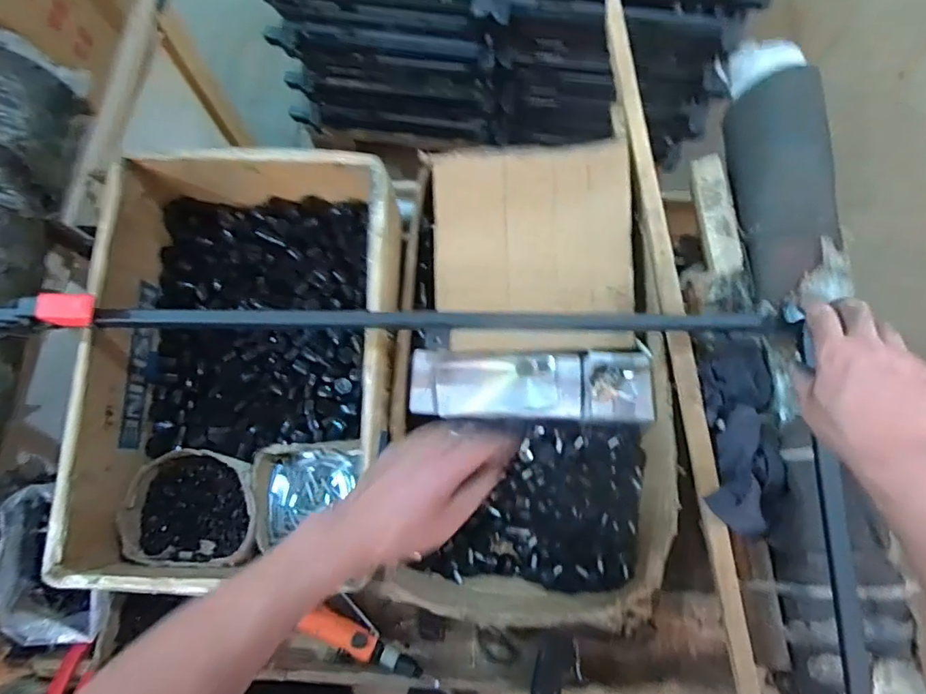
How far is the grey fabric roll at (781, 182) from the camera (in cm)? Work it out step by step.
Opposite edges: (759, 80), (792, 290)
Actual size ≈ 26.4 cm
Size in the image = sqrt((792 - 759)^2 + (290 - 80)^2) = 213 px
Focal length ≈ 540 px
Distance from the camera = focal length * actual size / size in the image = 540 * 26.4 / 213 = 66.9 cm
